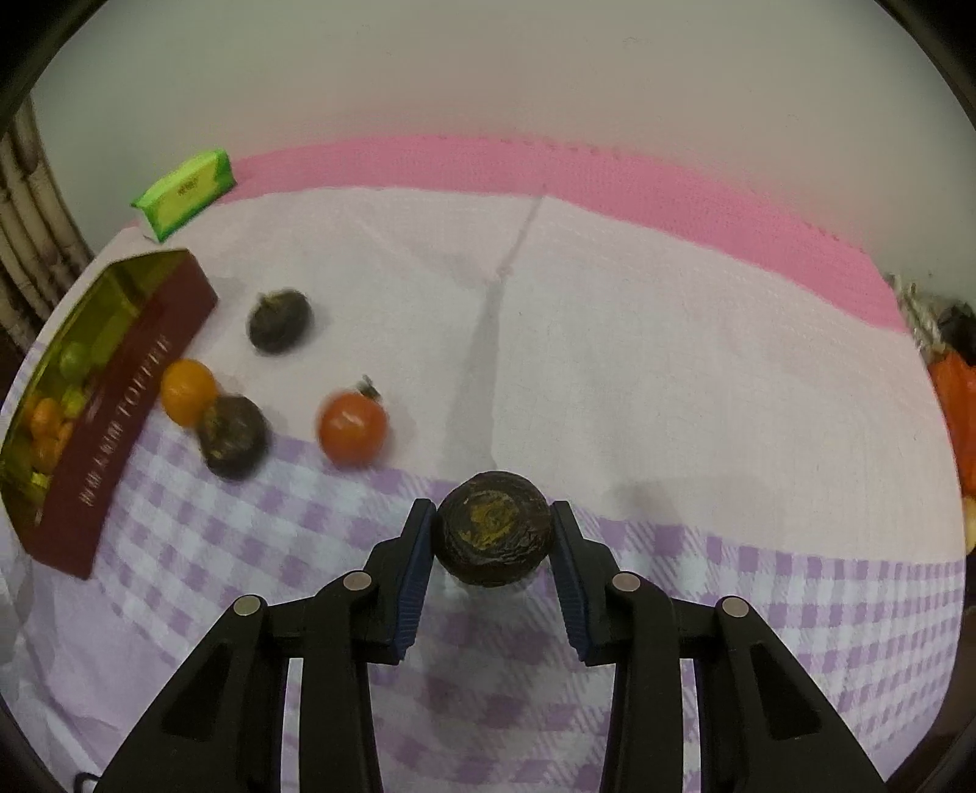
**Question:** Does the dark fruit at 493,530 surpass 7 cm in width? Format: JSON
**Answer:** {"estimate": false}

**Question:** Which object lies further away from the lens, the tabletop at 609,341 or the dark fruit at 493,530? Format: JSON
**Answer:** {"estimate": "tabletop"}

